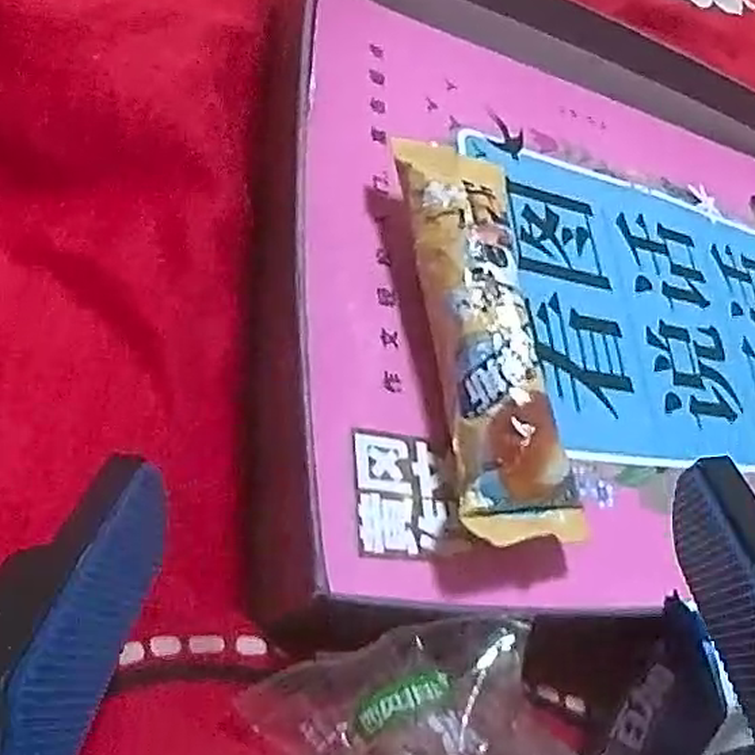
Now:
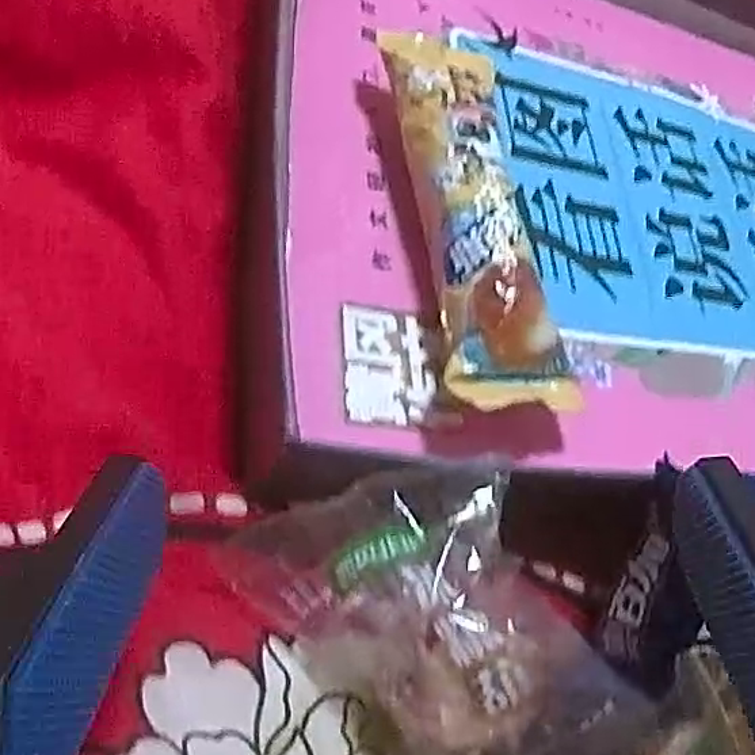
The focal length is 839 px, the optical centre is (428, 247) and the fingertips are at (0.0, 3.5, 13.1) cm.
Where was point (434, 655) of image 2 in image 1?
out of view
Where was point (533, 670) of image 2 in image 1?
out of view
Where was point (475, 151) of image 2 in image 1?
[492, 276]
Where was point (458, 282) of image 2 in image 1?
[474, 414]
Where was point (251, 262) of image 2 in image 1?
[263, 387]
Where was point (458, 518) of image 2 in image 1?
[480, 666]
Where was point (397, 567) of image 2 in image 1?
[423, 715]
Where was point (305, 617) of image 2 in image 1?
[322, 751]
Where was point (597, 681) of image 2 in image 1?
out of view
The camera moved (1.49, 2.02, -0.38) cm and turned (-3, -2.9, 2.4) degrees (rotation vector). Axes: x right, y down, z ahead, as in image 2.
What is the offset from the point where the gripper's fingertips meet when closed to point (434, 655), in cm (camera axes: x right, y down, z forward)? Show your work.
In image 1: out of view, so can't triangulate
Estimated depth: about 13.3 cm
Right of the camera: about 0.1 cm
Down from the camera: about 7.1 cm
From the fingertips = (right, down, depth) - fingertips = (0.1, 7.1, 13.3) - (0.0, 3.5, 13.1) = (0.1, 3.6, 0.2) cm
Between the fingers? no
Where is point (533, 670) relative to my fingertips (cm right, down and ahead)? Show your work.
In image 1: out of view, so can't triangulate
Estimated depth: about 13.5 cm
Right of the camera: about 1.9 cm
Down from the camera: about 7.5 cm
From the fingertips = (right, down, depth) - fingertips = (1.9, 7.5, 13.5) - (0.0, 3.5, 13.1) = (1.9, 4.0, 0.4) cm
Between the fingers? no
